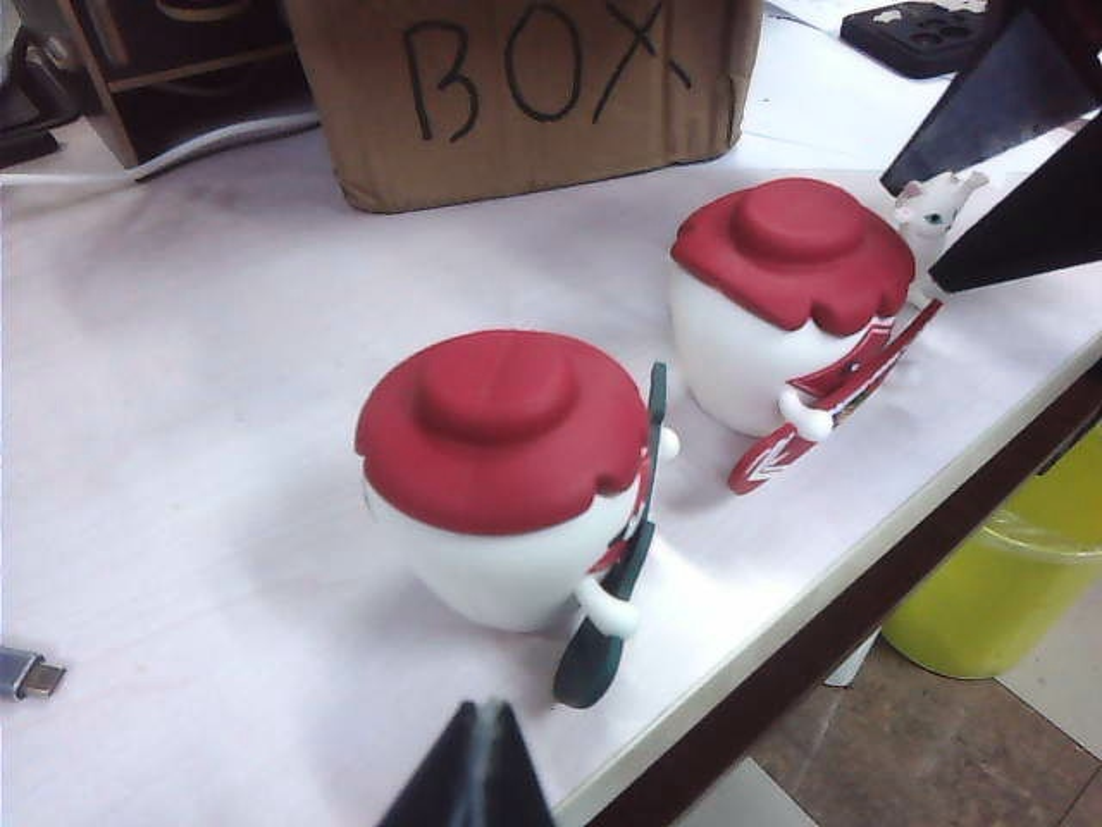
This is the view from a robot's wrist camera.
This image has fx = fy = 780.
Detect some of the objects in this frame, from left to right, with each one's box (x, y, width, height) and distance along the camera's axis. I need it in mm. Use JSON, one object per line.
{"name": "dark wooden organizer", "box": [40, 0, 270, 167], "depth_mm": 360}
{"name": "cardboard box", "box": [288, 0, 473, 212], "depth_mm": 327}
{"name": "red and white figurine", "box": [356, 331, 300, 306], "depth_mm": 158}
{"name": "red and white figurine", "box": [670, 177, 244, 316], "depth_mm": 203}
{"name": "black phone", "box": [840, 2, 145, 77], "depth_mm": 451}

